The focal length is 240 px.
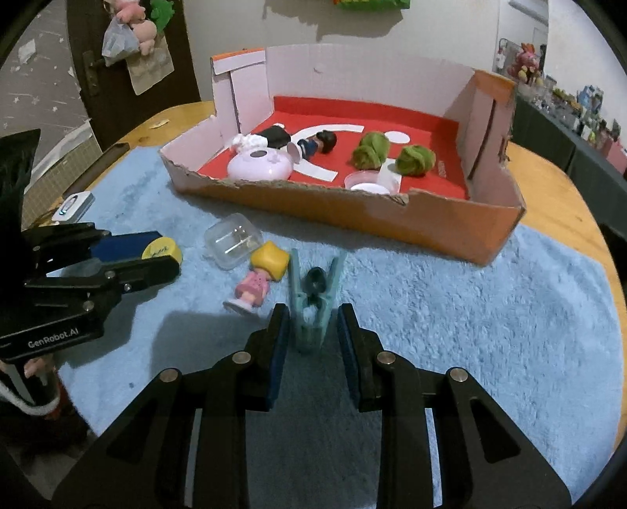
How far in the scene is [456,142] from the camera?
21.1 centimetres

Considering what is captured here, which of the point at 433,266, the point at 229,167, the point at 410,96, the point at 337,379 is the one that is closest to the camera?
the point at 337,379

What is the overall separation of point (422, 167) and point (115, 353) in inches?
10.79

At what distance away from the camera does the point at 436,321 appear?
4.62 inches

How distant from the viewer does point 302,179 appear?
0.19 m

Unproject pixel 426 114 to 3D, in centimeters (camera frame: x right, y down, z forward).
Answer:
(13.9, -18.2, 20.8)

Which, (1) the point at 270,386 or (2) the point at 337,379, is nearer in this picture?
(1) the point at 270,386

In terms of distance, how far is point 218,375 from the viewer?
0.218 feet

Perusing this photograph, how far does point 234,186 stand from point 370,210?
8.6 cm

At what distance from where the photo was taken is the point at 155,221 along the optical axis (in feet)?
0.58

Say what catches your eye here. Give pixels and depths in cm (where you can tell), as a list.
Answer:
- teal clothespin [314,301]: 12.3 cm
- clear plastic case [234,240]
- cardboard box [450,224]: 11.3 cm

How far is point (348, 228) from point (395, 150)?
0.13m

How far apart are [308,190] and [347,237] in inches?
1.68

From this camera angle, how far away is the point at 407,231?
133mm

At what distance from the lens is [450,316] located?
0.386 ft

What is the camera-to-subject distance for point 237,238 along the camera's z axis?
0.489 ft

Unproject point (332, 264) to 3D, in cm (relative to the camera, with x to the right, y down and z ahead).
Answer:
(1.4, -0.4, 13.8)

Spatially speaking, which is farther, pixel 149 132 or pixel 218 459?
pixel 149 132
